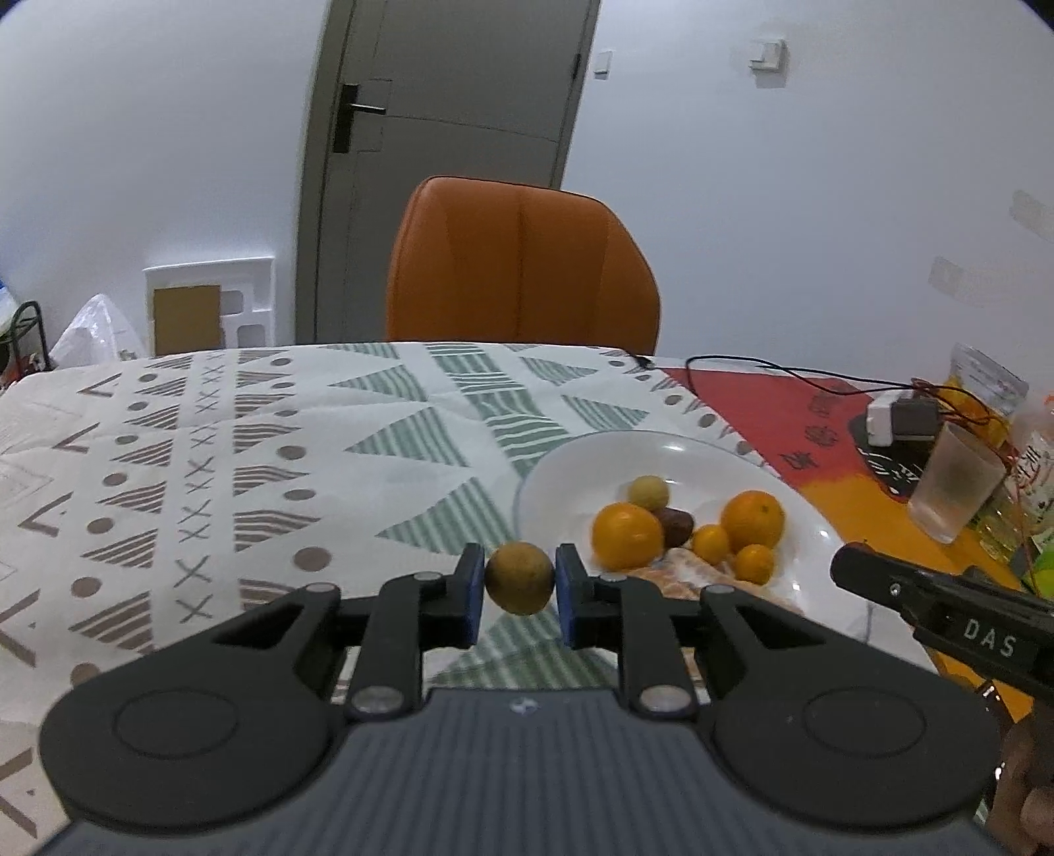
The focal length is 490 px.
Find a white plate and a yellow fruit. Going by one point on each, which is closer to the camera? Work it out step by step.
White plate: pixel (587, 473), depth ~ 28.9 cm
Yellow fruit: pixel (627, 533), depth ~ 23.9 cm
Compare the depths: 23.9 < 28.9
Closer: yellow fruit
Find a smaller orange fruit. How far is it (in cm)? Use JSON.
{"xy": [755, 563], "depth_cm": 24.9}
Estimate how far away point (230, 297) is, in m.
1.327
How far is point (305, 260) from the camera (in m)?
1.396
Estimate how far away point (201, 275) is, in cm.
124.1
